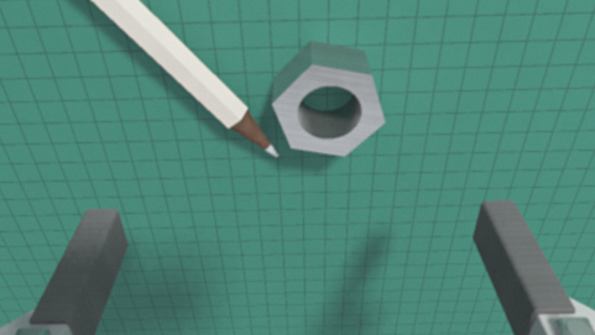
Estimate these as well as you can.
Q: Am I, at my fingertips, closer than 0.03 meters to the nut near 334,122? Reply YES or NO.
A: NO
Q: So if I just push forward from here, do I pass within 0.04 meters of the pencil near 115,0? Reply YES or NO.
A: NO
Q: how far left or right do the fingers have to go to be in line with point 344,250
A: Roughly 0.021 meters right for point 344,250.
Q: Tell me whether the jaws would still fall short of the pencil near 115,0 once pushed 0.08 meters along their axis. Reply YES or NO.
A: NO
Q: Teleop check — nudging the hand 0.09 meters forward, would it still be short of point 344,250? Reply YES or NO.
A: NO
